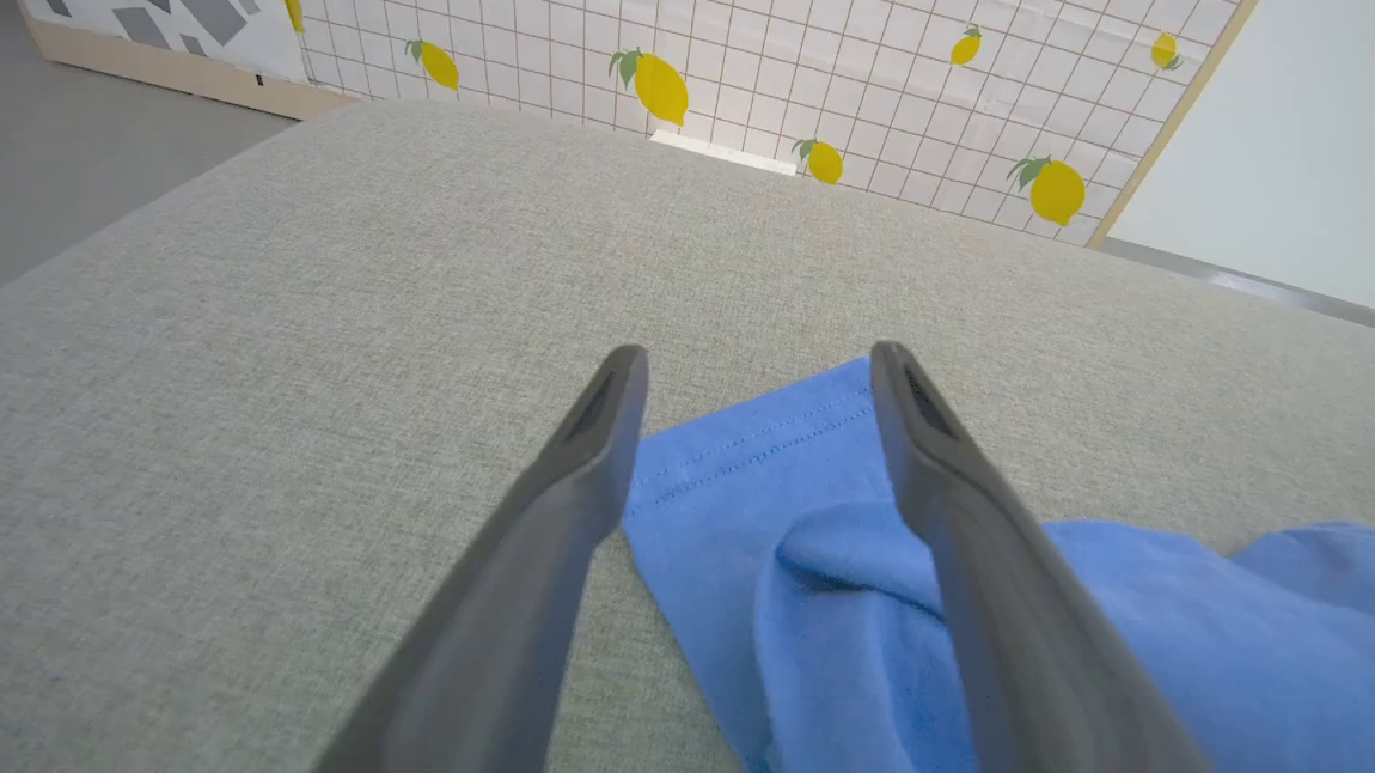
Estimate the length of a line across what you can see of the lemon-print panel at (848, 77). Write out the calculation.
Physical size ≈ 130.3 cm
Opposite edges: (309, 77), (1199, 77)
Size in pixels = 1199 - 309 = 890 px
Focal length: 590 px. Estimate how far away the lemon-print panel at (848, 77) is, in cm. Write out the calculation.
Depth = focal length · physical size / size in pixels = 590 · 130.3 / 890 = 86.4 cm
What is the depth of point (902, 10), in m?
0.74
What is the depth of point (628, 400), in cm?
9.9
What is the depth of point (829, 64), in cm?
79.7
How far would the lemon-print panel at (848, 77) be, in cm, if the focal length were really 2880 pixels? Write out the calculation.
Depth = focal length · physical size / size in pixels = 2880 · 130.3 / 890 = 421.6 cm
